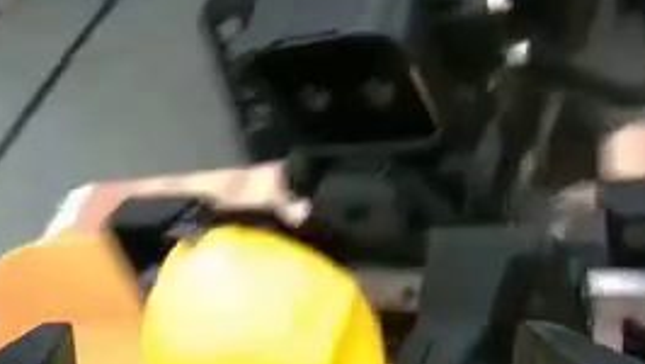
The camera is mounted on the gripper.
From the surface at x=23, y=61, how far is the lemon at x=265, y=353? Use a full sentence.
Answer: In the real scene, the surface at x=23, y=61 and the lemon at x=265, y=353 are separated by 3.58 meters, point to point.
Where along the depth axis is the surface at x=139, y=57, counting from the camera? Use a full sentence.
Answer: The surface at x=139, y=57 has a depth from the camera of 3.15 meters.
Need the closer of the lemon at x=265, y=353 and the surface at x=95, y=190 to the camera. Use a full sentence.
Answer: Comparing the lemon at x=265, y=353 with the surface at x=95, y=190, the nearer to the camera is the lemon at x=265, y=353.
